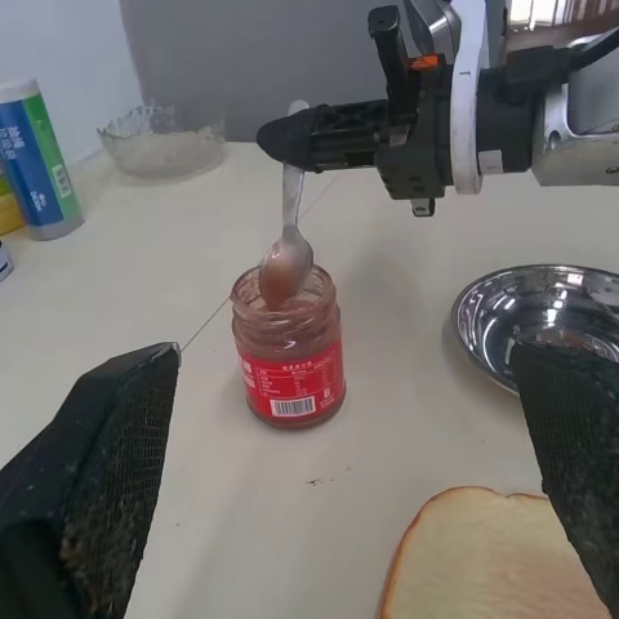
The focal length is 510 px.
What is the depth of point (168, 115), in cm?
72.1
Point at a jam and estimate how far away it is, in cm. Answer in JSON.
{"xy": [288, 350], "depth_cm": 24.8}
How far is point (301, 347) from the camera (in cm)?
24.9
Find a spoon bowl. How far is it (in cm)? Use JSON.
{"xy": [286, 267], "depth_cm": 24.6}
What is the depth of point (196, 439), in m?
0.28
